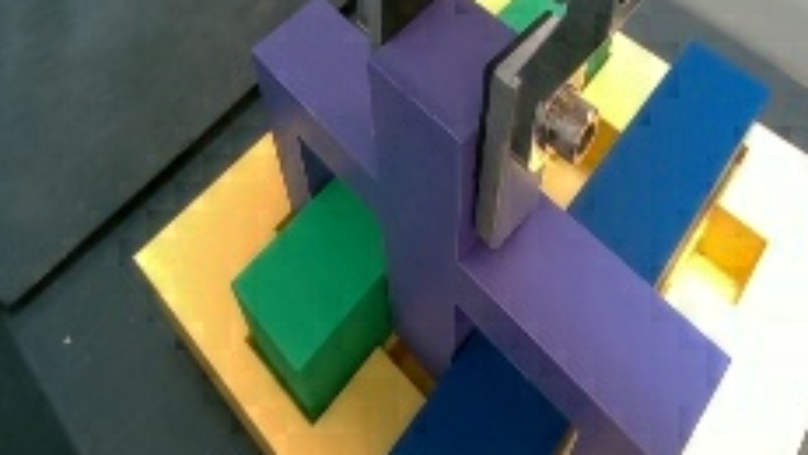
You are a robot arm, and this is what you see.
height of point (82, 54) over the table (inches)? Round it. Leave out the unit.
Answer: 2
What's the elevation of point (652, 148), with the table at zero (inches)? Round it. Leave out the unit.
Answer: 3
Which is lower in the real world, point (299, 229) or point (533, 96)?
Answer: point (299, 229)
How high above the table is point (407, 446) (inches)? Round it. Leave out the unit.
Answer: 3
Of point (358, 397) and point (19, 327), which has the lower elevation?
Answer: point (19, 327)
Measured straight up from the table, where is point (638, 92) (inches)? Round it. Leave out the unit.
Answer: 2
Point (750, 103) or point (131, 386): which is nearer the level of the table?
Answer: point (131, 386)
